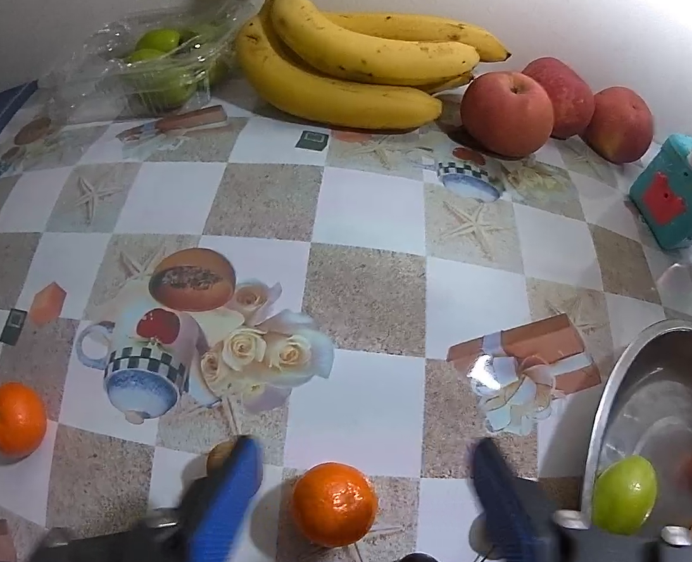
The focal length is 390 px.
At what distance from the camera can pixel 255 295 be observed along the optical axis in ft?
0.673

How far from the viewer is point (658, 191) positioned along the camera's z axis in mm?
250

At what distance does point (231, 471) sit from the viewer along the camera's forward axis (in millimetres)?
80

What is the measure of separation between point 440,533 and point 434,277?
138 millimetres

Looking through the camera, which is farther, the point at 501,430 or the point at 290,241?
the point at 290,241

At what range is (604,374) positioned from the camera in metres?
0.199

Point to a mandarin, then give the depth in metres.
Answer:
(333, 503), 0.132 metres

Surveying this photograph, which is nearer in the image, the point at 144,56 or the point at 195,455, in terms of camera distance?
the point at 195,455

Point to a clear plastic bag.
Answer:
(159,57)

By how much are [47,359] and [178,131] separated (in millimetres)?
189

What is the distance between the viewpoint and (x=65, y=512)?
0.137 m

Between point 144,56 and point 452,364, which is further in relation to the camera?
point 144,56

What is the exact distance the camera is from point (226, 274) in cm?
21.0

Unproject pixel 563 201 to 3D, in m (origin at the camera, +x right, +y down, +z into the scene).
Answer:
(0.168, -0.067, 0.266)

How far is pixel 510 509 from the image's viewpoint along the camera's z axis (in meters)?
0.072

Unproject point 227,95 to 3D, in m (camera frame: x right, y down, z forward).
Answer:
(-0.102, -0.164, 0.300)

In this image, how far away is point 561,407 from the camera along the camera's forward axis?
187 millimetres

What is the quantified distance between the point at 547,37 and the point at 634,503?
403mm

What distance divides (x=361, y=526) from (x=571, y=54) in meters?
0.445
